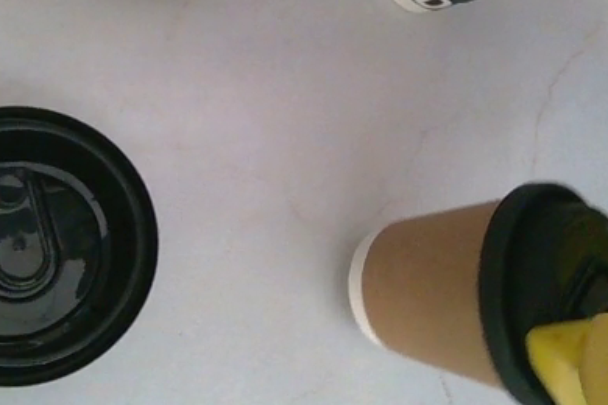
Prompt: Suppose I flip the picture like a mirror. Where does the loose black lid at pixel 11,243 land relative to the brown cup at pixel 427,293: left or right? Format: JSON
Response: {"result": "right"}

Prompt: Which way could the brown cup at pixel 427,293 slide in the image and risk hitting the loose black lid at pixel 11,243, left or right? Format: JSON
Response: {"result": "left"}

